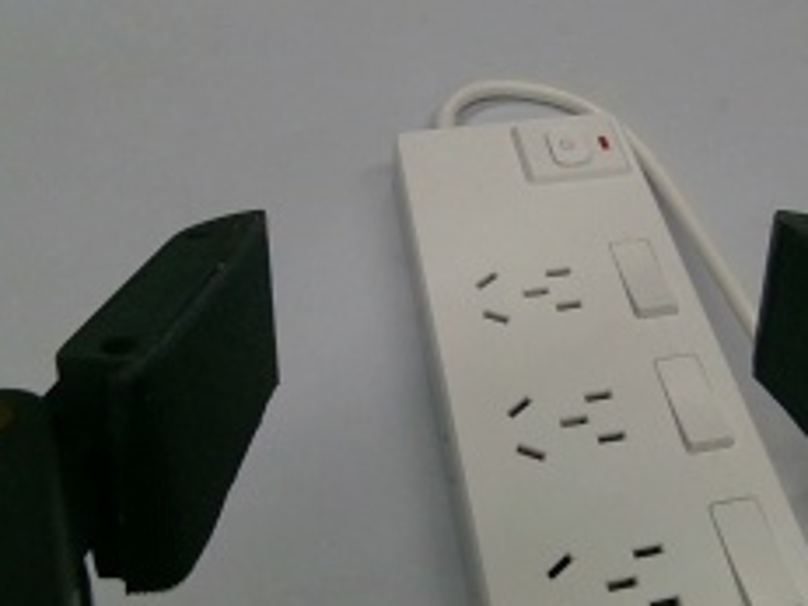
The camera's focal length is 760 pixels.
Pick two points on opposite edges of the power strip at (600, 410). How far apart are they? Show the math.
True span ≈ 8.5 cm
Edge pixels: (447, 441), (731, 384)
Span in pixels = √((731 - 447)² + (441 - 384)²) = 290 px
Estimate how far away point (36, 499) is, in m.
0.060
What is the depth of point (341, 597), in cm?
20.7
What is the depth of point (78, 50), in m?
0.336
